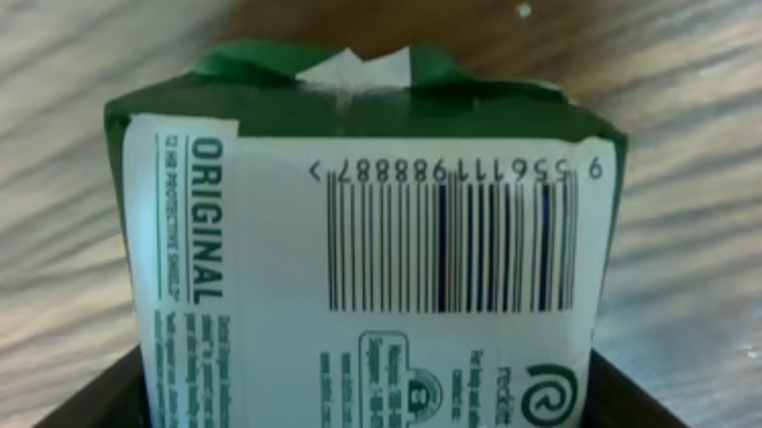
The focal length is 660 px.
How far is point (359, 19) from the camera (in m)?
0.11
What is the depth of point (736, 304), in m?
0.12
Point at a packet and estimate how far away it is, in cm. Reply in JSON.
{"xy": [367, 200], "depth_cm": 6.5}
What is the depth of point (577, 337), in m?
0.07
